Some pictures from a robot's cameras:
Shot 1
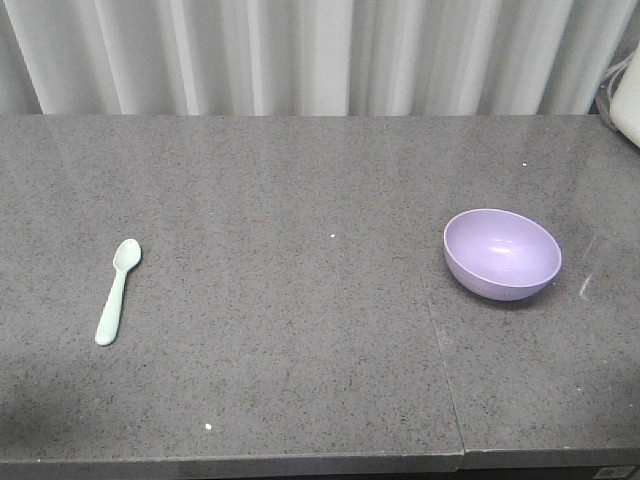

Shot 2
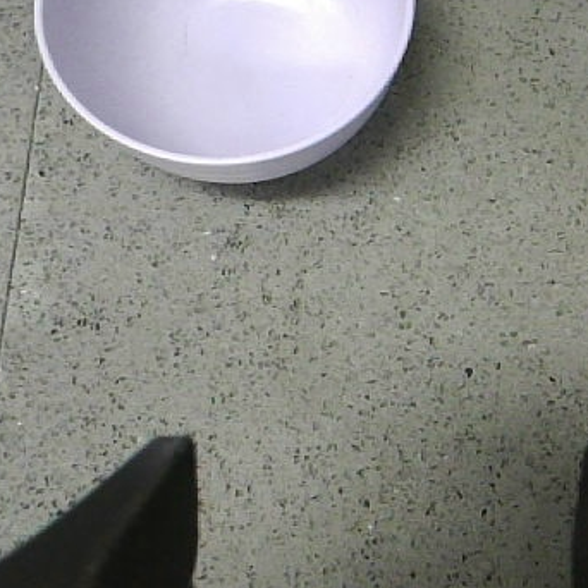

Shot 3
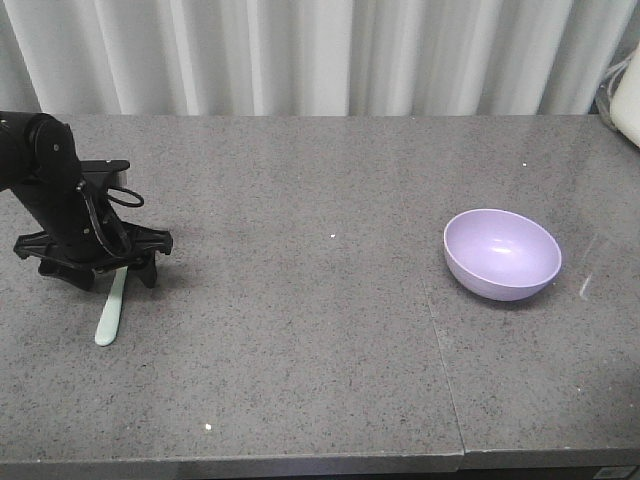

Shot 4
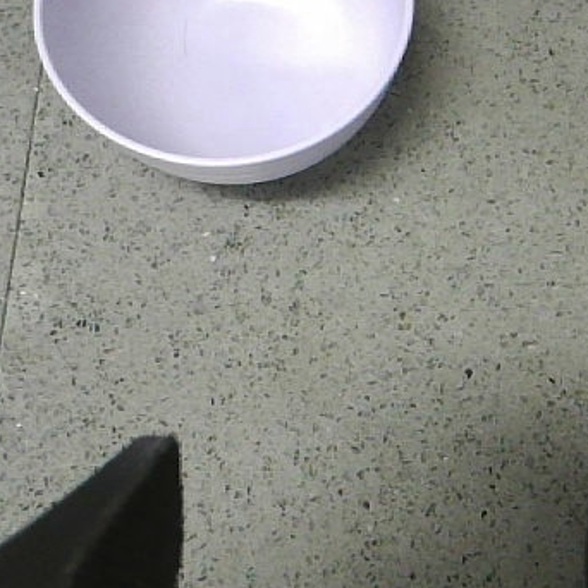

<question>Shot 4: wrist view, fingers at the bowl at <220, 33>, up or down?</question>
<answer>Up, as the camera sees it.</answer>
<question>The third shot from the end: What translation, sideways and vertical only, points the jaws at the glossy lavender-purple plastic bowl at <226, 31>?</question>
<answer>You'd go 0.065 m to the left and 0.043 m up.</answer>
